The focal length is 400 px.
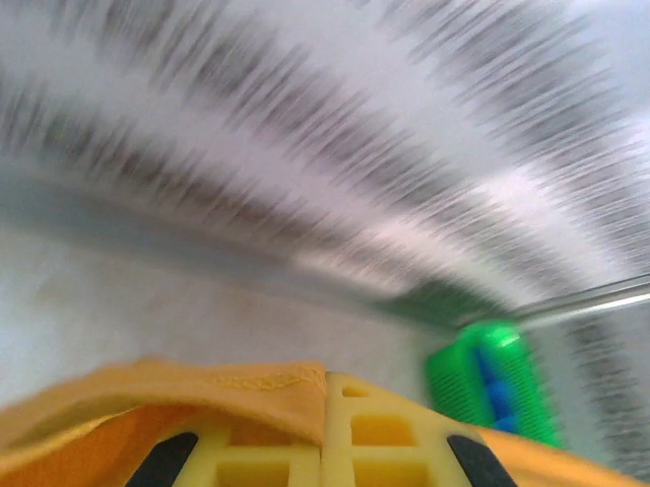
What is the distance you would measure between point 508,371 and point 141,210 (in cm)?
70.6

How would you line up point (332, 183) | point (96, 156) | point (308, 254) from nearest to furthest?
point (96, 156) < point (332, 183) < point (308, 254)

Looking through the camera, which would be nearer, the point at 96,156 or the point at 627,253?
the point at 96,156

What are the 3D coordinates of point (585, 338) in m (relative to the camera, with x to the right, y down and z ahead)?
(0.495, 0.170, 0.732)

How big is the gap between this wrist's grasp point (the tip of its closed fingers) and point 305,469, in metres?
0.038

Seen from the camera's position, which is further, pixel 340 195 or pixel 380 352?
pixel 380 352

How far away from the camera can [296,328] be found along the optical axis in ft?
1.665

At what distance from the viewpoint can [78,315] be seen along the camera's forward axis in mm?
338

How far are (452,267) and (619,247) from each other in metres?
0.240

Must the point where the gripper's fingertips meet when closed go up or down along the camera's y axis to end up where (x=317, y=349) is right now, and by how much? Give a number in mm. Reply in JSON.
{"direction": "down", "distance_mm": 99}

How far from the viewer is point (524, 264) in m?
0.607

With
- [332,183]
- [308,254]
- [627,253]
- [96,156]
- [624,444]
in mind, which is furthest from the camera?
[624,444]

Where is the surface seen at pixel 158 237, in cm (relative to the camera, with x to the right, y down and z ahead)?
(-16.9, -1.0, 42.3)

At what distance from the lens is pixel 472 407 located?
56.3 cm

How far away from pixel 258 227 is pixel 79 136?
19.8 centimetres

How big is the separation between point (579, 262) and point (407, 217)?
0.343 m

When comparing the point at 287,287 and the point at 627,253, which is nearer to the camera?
the point at 287,287

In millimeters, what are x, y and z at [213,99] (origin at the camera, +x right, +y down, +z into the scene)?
(-76, -107, 290)

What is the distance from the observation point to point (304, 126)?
32.1 centimetres

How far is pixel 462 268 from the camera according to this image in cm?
60.2

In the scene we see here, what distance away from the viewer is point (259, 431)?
2.86 inches

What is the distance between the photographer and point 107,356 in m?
0.341

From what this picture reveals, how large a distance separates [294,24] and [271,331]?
0.336 meters

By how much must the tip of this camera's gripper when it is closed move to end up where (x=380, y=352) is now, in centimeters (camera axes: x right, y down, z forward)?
(9.4, 12.7, 51.5)

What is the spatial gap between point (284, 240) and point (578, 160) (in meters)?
0.321

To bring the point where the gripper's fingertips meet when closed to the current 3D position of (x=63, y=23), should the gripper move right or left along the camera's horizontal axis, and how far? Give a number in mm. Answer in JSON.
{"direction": "left", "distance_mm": 150}

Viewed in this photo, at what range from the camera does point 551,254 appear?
1.911 feet
